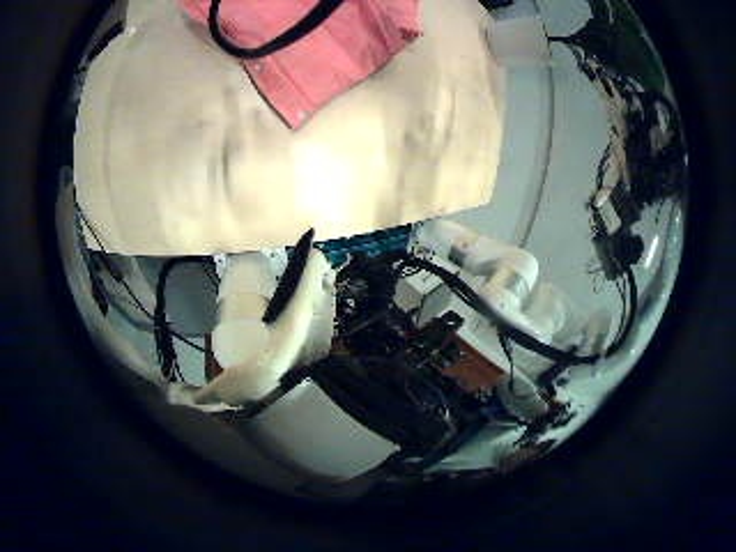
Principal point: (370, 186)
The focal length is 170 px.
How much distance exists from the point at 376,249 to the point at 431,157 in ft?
0.858

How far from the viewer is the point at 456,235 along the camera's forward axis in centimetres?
39.0

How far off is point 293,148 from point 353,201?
134 millimetres

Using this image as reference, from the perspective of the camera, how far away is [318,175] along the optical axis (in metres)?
0.259

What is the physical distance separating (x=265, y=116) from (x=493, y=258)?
1.566 feet

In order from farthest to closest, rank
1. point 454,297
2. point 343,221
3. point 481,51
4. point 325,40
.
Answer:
point 454,297 → point 481,51 → point 343,221 → point 325,40

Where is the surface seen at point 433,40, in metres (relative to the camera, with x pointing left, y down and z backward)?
(-0.138, -0.321, -0.295)

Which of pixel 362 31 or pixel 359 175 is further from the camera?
pixel 359 175

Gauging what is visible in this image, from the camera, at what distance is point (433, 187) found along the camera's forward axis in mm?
407

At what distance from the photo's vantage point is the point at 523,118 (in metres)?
0.765

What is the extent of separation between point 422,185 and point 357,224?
6.69 inches

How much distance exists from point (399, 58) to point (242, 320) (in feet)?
1.473

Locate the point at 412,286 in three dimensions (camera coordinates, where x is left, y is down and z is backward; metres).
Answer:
(-0.288, 0.684, -1.073)

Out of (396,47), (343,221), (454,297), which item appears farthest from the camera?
(454,297)

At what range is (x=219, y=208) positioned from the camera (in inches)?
7.54

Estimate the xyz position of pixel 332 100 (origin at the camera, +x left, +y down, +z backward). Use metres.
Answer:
(0.056, -0.127, -0.237)

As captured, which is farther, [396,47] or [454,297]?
[454,297]

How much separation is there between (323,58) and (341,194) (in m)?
0.203

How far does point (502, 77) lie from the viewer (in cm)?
49.1

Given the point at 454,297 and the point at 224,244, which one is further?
the point at 454,297

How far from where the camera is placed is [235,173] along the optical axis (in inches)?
7.67

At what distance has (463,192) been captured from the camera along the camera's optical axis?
492 mm

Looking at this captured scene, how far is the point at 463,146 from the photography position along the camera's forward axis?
43.3 cm
